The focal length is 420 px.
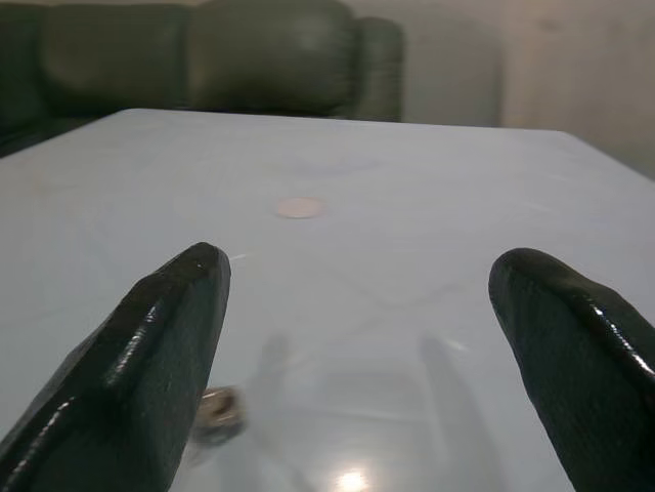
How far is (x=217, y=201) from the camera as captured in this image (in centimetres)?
39.6

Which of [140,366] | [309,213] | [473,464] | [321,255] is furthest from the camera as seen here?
[309,213]

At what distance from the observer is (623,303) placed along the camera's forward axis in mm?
71

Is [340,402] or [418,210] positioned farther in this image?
[418,210]

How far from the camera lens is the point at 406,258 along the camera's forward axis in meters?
0.311

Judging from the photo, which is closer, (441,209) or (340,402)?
(340,402)

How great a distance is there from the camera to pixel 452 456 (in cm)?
16.8

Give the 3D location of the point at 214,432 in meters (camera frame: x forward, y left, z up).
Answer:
(0.178, 0.047, -0.081)

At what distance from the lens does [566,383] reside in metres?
0.073

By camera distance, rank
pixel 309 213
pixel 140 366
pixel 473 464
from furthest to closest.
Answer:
pixel 309 213 → pixel 473 464 → pixel 140 366

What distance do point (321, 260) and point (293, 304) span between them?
5.7 centimetres

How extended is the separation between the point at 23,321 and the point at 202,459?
14.4cm

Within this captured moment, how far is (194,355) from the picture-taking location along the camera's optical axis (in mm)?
77

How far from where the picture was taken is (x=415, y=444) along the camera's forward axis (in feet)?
0.573

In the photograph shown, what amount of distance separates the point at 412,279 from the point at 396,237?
2.48 inches

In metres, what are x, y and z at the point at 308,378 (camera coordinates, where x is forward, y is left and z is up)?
(0.205, 0.008, -0.067)

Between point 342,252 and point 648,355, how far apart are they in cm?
25.8

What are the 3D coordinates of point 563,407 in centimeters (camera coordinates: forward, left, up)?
(7.5, -4.3, -2.9)

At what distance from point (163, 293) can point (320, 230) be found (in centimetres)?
27.9

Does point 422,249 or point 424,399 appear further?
point 422,249

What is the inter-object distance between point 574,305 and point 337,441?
0.436 feet

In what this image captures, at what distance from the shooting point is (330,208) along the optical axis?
388 millimetres

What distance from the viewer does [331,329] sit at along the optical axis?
23.8 centimetres
